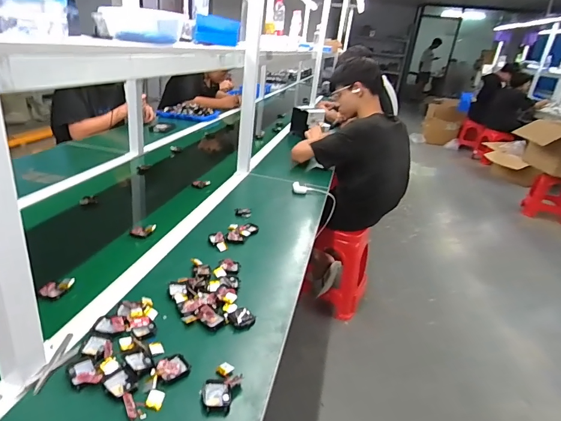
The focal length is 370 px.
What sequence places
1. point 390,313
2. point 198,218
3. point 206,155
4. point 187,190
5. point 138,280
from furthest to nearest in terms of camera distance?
point 206,155, point 390,313, point 187,190, point 198,218, point 138,280

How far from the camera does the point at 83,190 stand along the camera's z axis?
4.387 feet

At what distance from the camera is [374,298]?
68.30 inches

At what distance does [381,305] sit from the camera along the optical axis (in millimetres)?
1696

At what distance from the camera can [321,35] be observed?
246.5 cm

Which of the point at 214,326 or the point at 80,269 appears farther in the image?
the point at 80,269

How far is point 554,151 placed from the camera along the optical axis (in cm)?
231.4

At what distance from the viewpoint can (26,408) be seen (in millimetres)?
433

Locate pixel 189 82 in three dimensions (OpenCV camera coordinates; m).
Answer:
(-0.558, -0.777, 2.229)

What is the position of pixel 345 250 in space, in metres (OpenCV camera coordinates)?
(0.267, 0.168, 1.593)

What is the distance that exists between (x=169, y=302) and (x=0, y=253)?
29.9cm

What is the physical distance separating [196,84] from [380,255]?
1.470m

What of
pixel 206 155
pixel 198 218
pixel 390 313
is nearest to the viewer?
pixel 198 218

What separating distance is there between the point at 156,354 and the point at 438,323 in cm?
131.1

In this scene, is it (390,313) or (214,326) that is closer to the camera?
(214,326)

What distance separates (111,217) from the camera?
142.1 centimetres

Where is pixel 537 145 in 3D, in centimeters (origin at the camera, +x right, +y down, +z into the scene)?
(152.0, -38.7, 236.2)

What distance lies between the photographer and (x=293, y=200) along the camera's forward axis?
1202mm

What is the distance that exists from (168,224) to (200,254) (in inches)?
6.45

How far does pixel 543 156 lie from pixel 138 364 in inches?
104.64

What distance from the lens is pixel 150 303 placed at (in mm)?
623

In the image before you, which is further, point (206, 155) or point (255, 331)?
point (206, 155)

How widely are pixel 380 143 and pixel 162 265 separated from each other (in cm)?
95.3
